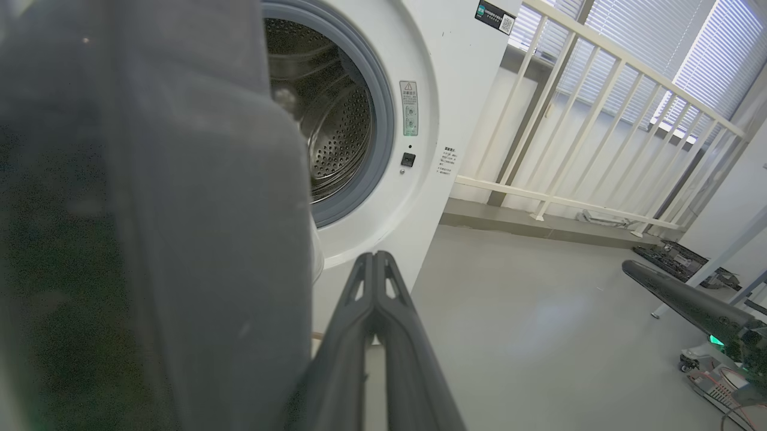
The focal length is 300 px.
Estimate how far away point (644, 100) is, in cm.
130.2
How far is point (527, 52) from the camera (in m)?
1.18
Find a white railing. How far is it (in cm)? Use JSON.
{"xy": [651, 187], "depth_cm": 157.1}
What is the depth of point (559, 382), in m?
0.72
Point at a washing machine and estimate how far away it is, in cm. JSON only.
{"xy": [384, 64], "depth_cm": 40.5}
